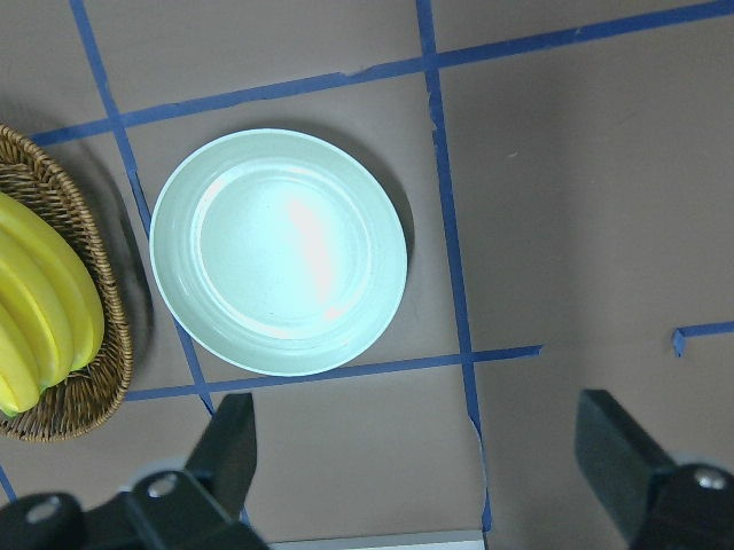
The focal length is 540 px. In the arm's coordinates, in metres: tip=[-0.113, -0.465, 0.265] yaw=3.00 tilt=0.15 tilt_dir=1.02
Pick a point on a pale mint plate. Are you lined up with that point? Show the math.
Pale mint plate: at (279, 257)
Spot straight below the gripper: (418, 207)
Gap right in the image: about -0.111 m
Gap up in the image: about -0.039 m
Image right, in the arm's axes = (cos(yaw), sin(yaw)) = (cos(3.00), sin(3.00)) = (-0.990, 0.141)
Image up, in the arm's axes = (-sin(yaw), cos(yaw)) = (-0.141, -0.990)
Move = gap right * image right + gap up * image up = -0.111 * (-0.990, 0.141) + (-0.039) * (-0.141, -0.990) = (0.115, 0.023) m
Target = tip + move = (-0.113, -0.465) + (0.115, 0.023) = (0.002, -0.442) m
Length of the move = sqrt(0.115^2 + 0.023^2) = 0.117 m
Lined up (within 0.02 m)? 0.117 >= 0.02, so no
